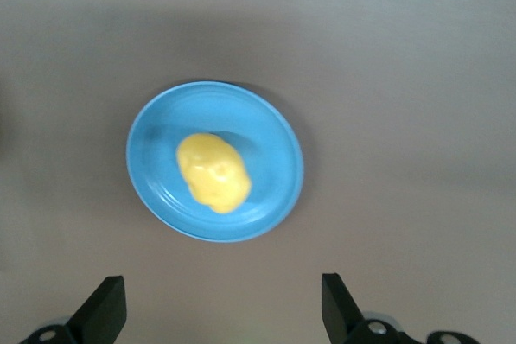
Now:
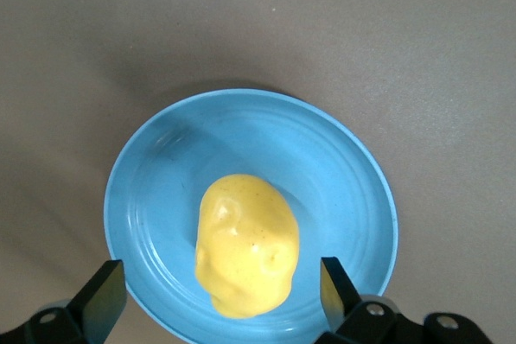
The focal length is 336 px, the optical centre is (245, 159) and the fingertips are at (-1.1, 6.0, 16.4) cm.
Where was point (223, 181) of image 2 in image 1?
[183, 144]
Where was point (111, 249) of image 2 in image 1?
[144, 202]
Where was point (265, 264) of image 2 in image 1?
[218, 174]
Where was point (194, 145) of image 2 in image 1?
[162, 134]
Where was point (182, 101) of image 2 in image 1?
[139, 115]
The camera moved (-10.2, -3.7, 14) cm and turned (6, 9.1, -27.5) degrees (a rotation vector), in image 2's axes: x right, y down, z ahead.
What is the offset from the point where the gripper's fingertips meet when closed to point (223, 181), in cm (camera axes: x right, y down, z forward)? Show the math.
In image 1: (183, 144)
Lens distortion: small
Without the rotation = (183, 144) rotated by (-6, -9.1, 27.5) degrees = (134, 137)
Parallax in x = 134 - 223 = -89 px
Pixels from centre = 134 - 245 = -111 px
Depth = (focal length * move right - pixels from centre * move ahead) / parallax = (336 * (-10.2) - (-111) * 14) / (-89) = (-3427.2 - (-1554)) / (-89) = -1873.2 / (-89) = 21.0 cm
Right of the camera = (x - centre x) * depth / focal length = (223 - 245) * 21.0 / 336 = -1.4 cm
Down from the camera = (y - centre y) * depth / focal length = (181 - 159) * 21.0 / 336 = 1.4 cm
Offset = (right, down, depth) - fingertips = (-1.4, 1.4, 21.0) - (-1.1, 6.0, 16.4) = (-0.3, -4.6, 4.6) cm
Between the fingers? no
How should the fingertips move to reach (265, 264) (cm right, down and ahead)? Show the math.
In image 1: (218, 174)
Lens distortion: small
Without the rotation = (218, 174) rotated by (-6, -9.1, 27.5) degrees = (152, 182)
Parallax in x = 152 - 265 = -113 px
Pixels from centre = 152 - 245 = -93 px
Depth = (focal length * move right - pixels from centre * move ahead) / parallax = (336 * (-10.2) - (-93) * 14) / (-113) = (-3427.2 - (-1302)) / (-113) = -2125.2 / (-113) = 18.8 cm
Right of the camera = (x - centre x) * depth / focal length = (265 - 245) * 18.8 / 336 = 1.1 cm
Down from the camera = (y - centre y) * depth / focal length = (264 - 159) * 18.8 / 336 = 5.9 cm
Offset = (right, down, depth) - fingertips = (1.1, 5.9, 18.8) - (-1.1, 6.0, 16.4) = (2.2, -0.1, 2.4) cm
Between the fingers? no
